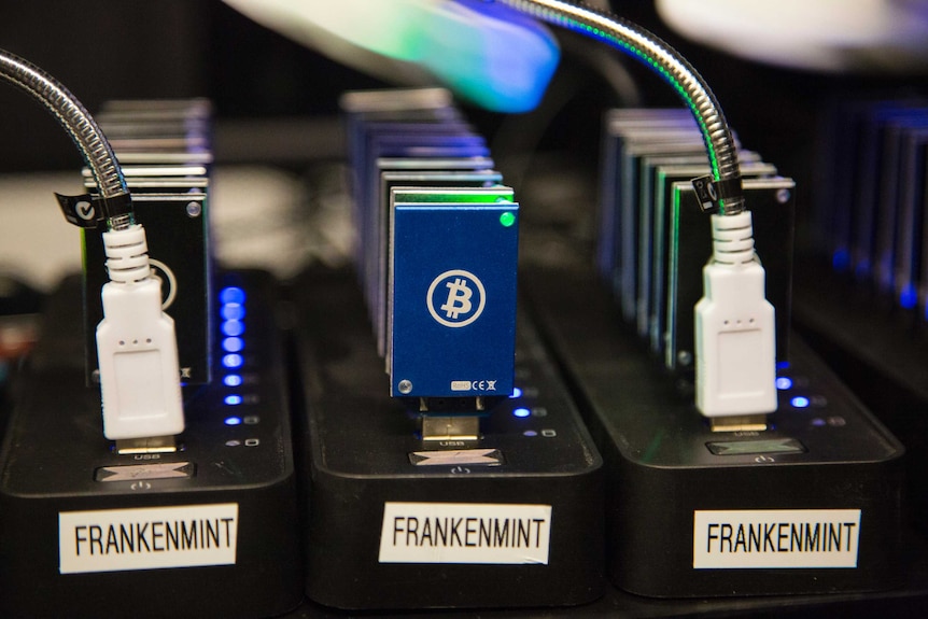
**Question:** How far is the blue anodized casing near (454, 299) from me, looking through this camera?
**Answer:** Around 14.1 in

**Question:** Quick check: how far is the white usb connector near (136, 346) from the blue anodized casing near (454, 299)?
**Answer:** Around 2.6 in

**Question:** Estimate the distance between the camera and the black plastic housing near (706, 479).
**Answer:** Around 14.3 in

**Question:** What depth would a depth sensor at the camera report for the white usb connector near (136, 346)?
**Answer:** Around 13.9 in

